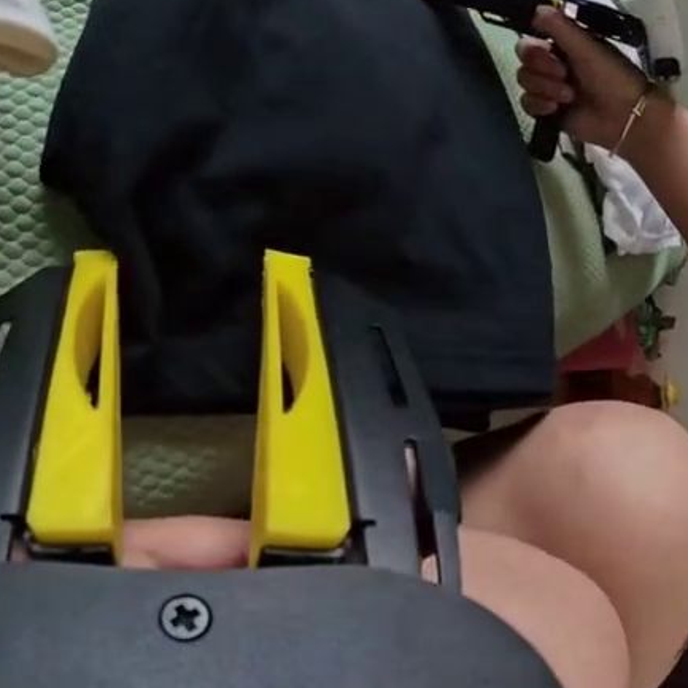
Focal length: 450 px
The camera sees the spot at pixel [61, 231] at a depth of 16 cm.
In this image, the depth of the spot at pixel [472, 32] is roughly 36 cm.
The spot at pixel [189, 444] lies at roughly 19 cm from the camera.
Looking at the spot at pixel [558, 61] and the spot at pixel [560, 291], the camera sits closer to the spot at pixel [558, 61].
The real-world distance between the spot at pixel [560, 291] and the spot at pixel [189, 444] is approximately 38 cm.
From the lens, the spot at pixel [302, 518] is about 7 cm away.
